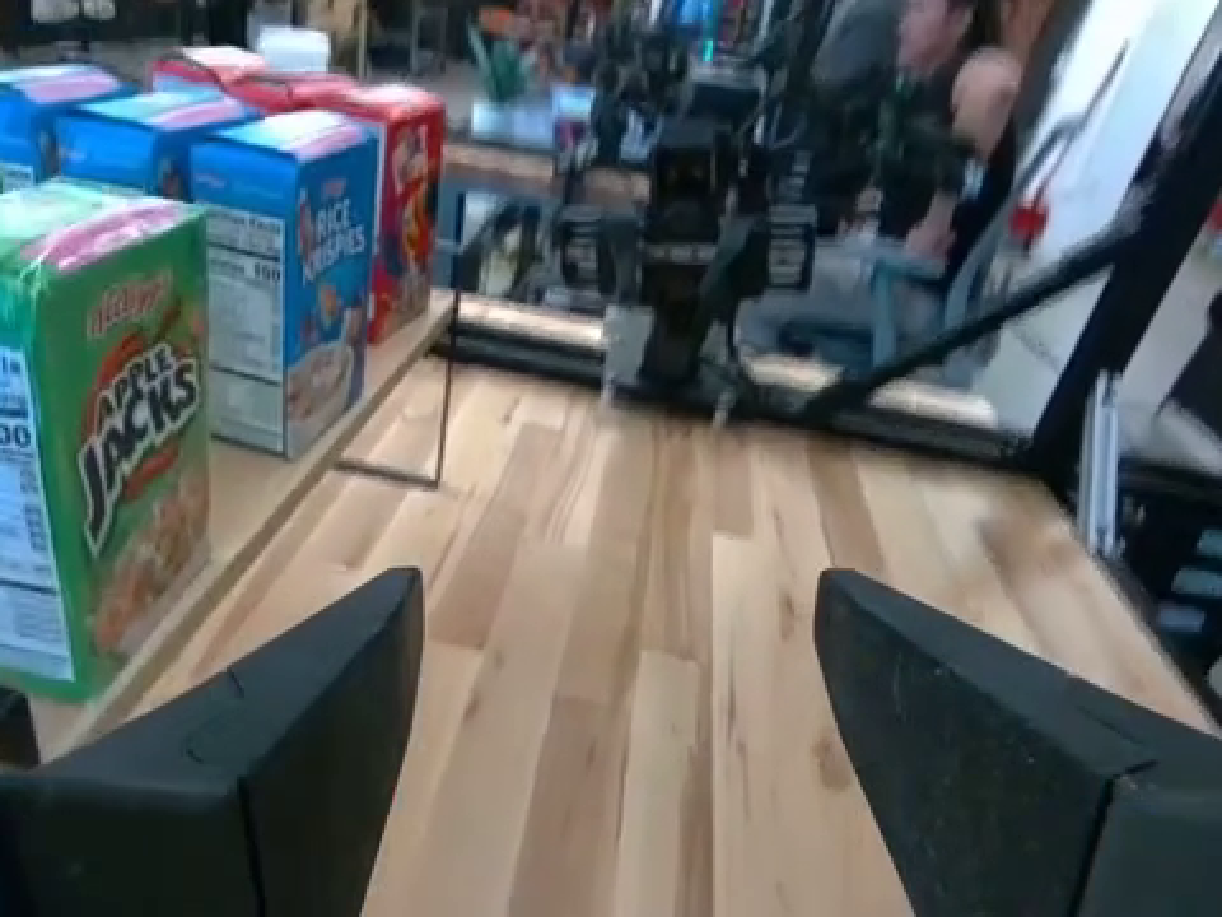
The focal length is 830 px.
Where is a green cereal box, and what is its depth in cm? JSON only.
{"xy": [26, 291], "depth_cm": 16.7}
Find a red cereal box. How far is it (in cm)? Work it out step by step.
Position in the image: (220, 64)
Opposite edges: (154, 67), (266, 67)
Apparent size = 266 - 154 = 112 px
Real size ~ 5.5 cm
Depth = focal length * real size / apparent size = 830 * 5.5 / 112 = 40.8 cm
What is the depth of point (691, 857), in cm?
37.9
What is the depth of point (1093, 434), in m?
0.71
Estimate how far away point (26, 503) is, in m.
0.19
